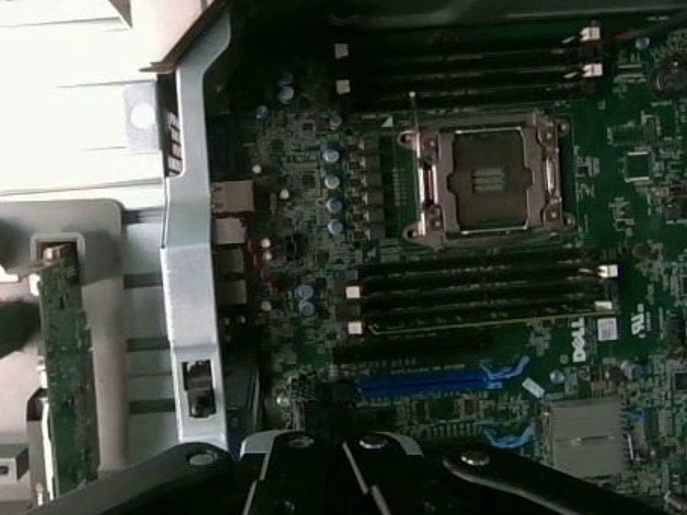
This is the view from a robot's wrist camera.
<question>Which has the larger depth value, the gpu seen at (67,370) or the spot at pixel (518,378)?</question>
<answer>The spot at pixel (518,378)</answer>
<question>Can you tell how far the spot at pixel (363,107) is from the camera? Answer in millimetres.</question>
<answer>344 mm</answer>
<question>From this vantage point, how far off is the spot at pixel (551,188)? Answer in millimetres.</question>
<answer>357 mm</answer>
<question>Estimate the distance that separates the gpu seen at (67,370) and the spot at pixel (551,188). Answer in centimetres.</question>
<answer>28.9 cm</answer>
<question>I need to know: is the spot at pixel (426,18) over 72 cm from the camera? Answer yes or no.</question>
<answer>No</answer>
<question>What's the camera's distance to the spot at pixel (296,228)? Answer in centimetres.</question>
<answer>34.8 cm</answer>
